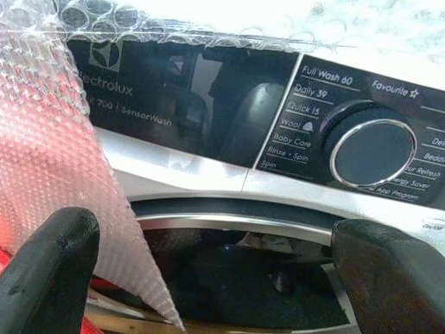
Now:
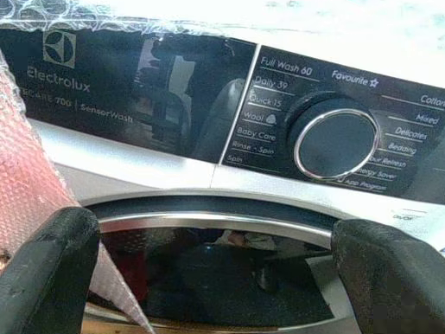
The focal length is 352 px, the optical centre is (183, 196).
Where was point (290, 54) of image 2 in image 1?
[332, 63]
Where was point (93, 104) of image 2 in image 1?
[134, 107]
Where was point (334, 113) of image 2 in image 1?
[373, 123]
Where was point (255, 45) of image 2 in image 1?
[297, 54]
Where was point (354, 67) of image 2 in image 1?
[395, 77]
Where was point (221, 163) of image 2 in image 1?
[255, 168]
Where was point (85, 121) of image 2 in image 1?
[124, 123]
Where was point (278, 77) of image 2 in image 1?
[318, 86]
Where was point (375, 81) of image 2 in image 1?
[415, 92]
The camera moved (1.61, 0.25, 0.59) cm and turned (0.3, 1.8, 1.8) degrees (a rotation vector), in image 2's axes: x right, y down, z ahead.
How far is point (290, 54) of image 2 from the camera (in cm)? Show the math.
Match in image 1: (332, 63)
Lens distortion: small
With the camera's turn undone = (332, 63) rotated by (-0.3, -1.8, -1.8) degrees = (315, 62)
Disparity in x = 315 − 290 = 25 px
Pixels from centre = 315 − 183 = 132 px
Depth = (focal length × move right − pixels from centre × move ahead) / disparity = (352 × 1.61 − 132 × 0.59) / 25 = (566.72 − 77.88) / 25 = 488.84 / 25 = 19.6 cm
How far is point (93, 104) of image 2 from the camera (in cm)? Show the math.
Match in image 1: (134, 107)
Lens distortion: small
With the camera's turn undone = (134, 107) rotated by (-0.3, -1.8, -1.8) degrees = (120, 110)
Disparity in x = 120 − 93 = 27 px
Pixels from centre = 120 − 183 = -63 px
Depth = (focal length × move right − pixels from centre × move ahead) / disparity = (352 × 1.61 − (-63) × 0.59) / 27 = (566.72 − (-37.17)) / 27 = 603.89 / 27 = 22.4 cm
